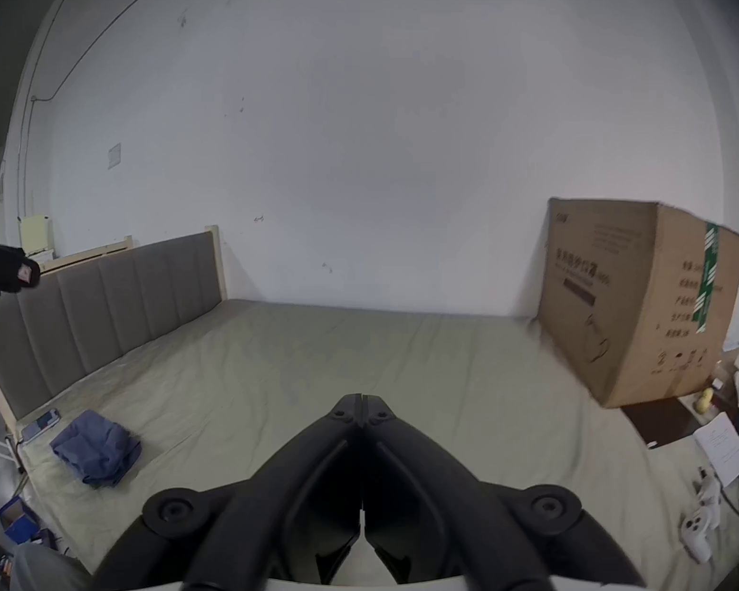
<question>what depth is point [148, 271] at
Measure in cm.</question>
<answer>approximately 80.3 cm</answer>
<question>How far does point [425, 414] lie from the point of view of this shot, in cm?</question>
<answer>approximately 55.1 cm</answer>
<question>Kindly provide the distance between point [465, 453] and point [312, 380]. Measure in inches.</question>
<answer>approximately 16.1 in</answer>
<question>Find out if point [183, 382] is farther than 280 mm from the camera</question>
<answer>yes</answer>
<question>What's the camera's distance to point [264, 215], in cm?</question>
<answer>approximately 113.8 cm</answer>
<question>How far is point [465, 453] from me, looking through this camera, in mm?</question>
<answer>approximately 438 mm</answer>
